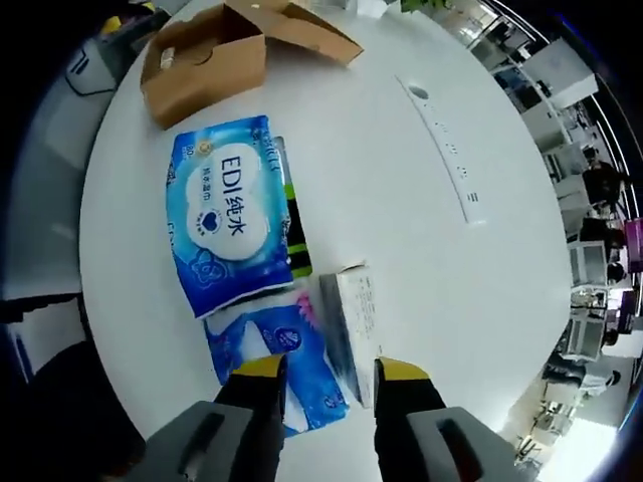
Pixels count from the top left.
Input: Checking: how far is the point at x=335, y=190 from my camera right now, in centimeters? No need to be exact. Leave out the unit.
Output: 22
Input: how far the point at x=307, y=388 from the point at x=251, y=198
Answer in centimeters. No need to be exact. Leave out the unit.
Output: 16
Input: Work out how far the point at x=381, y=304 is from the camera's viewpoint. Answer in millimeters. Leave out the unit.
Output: 218
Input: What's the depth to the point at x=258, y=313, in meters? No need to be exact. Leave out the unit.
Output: 0.14
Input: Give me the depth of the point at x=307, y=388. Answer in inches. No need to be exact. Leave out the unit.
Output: 6
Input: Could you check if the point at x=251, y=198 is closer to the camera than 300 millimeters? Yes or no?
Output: yes
